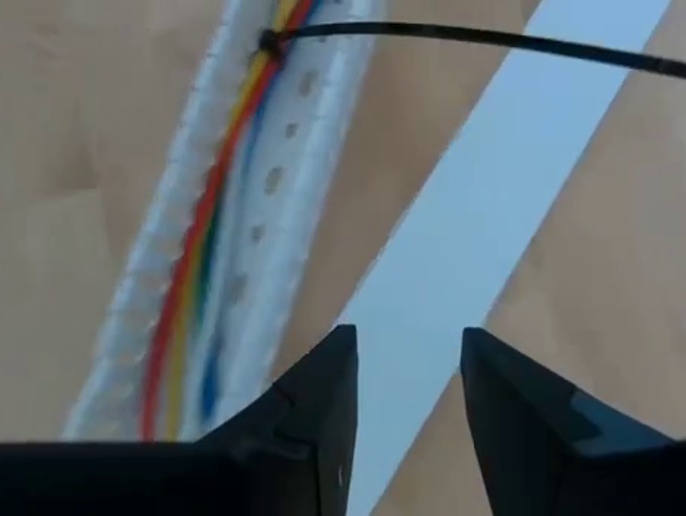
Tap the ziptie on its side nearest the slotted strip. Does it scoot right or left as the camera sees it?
right
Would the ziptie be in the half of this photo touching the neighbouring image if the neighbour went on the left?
no
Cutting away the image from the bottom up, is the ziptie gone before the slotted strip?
no
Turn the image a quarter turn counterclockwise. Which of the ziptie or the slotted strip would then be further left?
the ziptie
